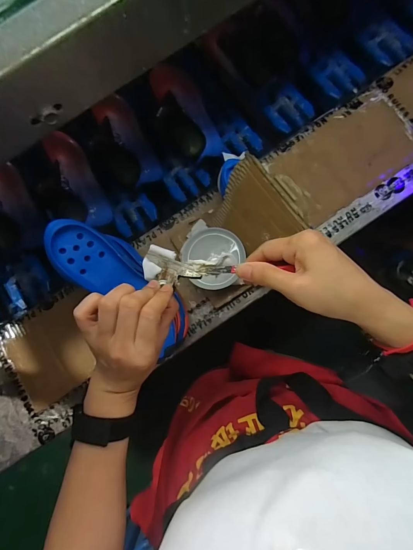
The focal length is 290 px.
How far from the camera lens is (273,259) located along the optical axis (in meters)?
0.270

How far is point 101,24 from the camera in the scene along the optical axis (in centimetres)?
24.7

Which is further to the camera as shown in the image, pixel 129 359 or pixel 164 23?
pixel 164 23

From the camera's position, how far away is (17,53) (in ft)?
0.771

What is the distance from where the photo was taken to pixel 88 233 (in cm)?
44.2

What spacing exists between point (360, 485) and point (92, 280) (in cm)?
40.4

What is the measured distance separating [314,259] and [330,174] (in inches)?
17.30

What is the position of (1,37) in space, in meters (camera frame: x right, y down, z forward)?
(-0.166, -0.192, 0.237)

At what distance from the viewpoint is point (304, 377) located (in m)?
0.353

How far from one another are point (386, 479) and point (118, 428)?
0.912 m

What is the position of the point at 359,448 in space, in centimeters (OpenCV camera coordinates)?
(9.7, 11.0, 18.6)

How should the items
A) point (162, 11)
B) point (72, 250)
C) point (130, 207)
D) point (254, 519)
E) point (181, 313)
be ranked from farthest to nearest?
point (130, 207)
point (181, 313)
point (72, 250)
point (162, 11)
point (254, 519)

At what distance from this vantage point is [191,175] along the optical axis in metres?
0.646

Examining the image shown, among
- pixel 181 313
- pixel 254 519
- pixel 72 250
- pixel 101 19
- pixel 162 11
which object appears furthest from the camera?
pixel 181 313

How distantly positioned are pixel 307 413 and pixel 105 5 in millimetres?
446

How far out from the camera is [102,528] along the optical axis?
0.265 meters

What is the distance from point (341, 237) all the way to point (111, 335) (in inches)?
19.56

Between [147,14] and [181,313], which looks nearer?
[147,14]

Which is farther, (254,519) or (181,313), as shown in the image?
(181,313)

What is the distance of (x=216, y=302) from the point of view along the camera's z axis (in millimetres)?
569

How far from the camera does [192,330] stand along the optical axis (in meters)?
0.574

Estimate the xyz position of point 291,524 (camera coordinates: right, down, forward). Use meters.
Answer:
(0.047, 0.139, 0.163)

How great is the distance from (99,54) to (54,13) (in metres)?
0.040
